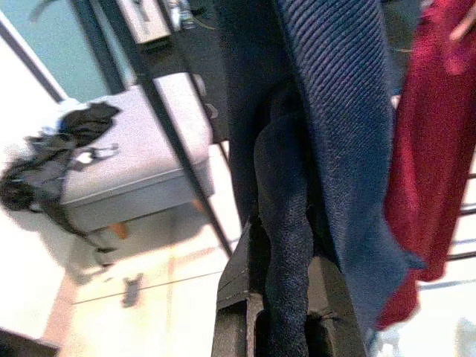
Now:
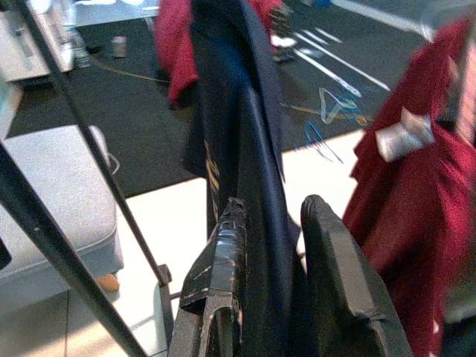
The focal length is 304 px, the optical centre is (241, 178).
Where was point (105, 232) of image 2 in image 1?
[200, 156]
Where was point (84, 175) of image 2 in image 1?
[187, 111]
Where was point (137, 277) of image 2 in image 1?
[228, 207]
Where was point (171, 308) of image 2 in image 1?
hidden
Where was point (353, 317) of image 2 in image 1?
on the gripper
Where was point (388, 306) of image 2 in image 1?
on the gripper
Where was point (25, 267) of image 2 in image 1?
[144, 179]
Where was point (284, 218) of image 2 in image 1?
on the gripper
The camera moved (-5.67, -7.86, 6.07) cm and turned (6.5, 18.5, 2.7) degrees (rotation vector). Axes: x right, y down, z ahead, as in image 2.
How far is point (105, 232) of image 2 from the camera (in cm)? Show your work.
Same point in image 1: (200, 156)
Lens distortion: small
With the camera's turn undone = (200, 156) rotated by (-6.5, -18.5, -2.7) degrees = (91, 195)
Shift in y = 195 - 232 = -37 px
Pixels from centre = 195 - 178 = 17 px
Depth = (focal length × move down - pixels from centre × move ahead) / shift = (304 × (-7.86) - 17 × 6.07) / (-37) = (-2389.44 - 103.19) / (-37) = -2492.63 / (-37) = 67.4 cm
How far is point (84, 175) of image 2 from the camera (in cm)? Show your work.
Same point in image 1: (187, 111)
Lens distortion: small
With the camera's turn undone = (187, 111) rotated by (-6.5, -18.5, -2.7) degrees = (75, 146)
Shift in y = 146 - 175 = -29 px
Pixels from centre = 146 - 178 = -32 px
Depth = (focal length × move down - pixels from centre × move ahead) / shift = (304 × (-7.86) - (-32) × 6.07) / (-29) = (-2389.44 - (-194.24)) / (-29) = -2195.2 / (-29) = 75.7 cm
